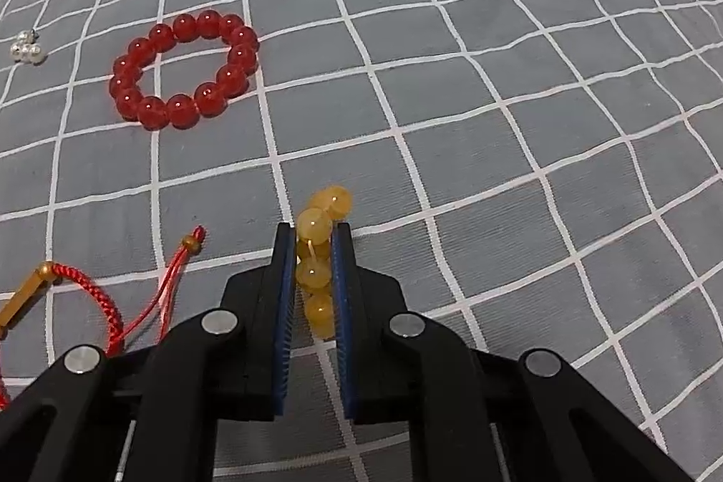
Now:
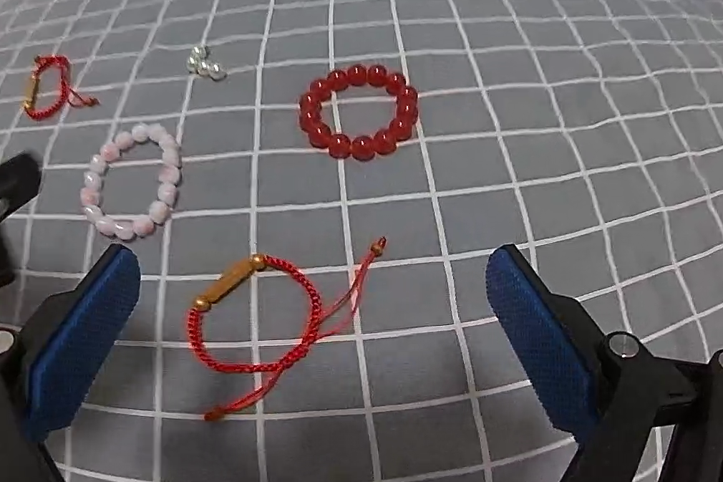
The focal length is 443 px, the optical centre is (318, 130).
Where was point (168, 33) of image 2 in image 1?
[5, 26]
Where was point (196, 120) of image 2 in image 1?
[10, 111]
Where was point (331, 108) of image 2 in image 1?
[152, 72]
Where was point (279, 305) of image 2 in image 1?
[74, 327]
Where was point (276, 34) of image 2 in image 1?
[107, 3]
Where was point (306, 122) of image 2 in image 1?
[115, 91]
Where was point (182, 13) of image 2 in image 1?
[22, 3]
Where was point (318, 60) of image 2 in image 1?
[144, 20]
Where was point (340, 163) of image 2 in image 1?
[154, 135]
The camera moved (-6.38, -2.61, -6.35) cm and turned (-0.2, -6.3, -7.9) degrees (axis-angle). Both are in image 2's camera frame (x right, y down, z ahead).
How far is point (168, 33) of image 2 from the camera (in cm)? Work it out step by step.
In image 1: (5, 26)
Lens distortion: too large to triangulate
Depth ≈ 34.4 cm
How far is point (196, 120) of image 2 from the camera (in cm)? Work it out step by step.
In image 1: (10, 111)
Lens distortion: too large to triangulate
Depth ≈ 28.0 cm
